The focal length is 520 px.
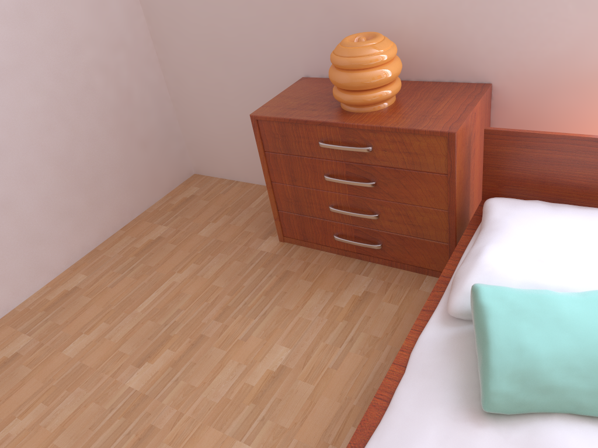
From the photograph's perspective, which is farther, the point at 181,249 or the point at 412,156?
the point at 181,249

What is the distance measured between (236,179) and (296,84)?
2.77 ft

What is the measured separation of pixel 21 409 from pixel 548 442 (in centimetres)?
166

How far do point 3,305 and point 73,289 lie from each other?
28cm

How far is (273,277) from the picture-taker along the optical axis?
2158 mm

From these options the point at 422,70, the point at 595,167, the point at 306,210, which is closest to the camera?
the point at 595,167

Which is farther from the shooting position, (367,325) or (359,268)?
(359,268)

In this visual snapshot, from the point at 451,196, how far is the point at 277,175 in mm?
731

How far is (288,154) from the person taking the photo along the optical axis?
2047mm

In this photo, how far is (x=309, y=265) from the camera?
2185 millimetres

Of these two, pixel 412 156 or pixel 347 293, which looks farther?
pixel 347 293

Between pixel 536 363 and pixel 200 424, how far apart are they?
102 centimetres

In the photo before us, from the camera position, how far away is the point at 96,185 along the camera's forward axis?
253cm

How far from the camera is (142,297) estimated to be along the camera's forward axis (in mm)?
2198

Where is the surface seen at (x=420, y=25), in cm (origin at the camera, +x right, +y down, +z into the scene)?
(44, -73, 190)

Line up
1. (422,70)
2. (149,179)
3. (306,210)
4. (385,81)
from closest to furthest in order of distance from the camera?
(385,81), (422,70), (306,210), (149,179)

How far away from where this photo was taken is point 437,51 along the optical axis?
1.92m

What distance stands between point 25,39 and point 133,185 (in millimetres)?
855

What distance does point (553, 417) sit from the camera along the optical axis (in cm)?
109

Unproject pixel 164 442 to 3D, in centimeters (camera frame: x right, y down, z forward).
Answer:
(-41, 67, 159)

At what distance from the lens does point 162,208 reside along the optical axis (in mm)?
2807

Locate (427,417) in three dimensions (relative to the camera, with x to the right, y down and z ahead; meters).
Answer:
(0.29, 0.43, 1.16)

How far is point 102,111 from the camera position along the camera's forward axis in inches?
97.9
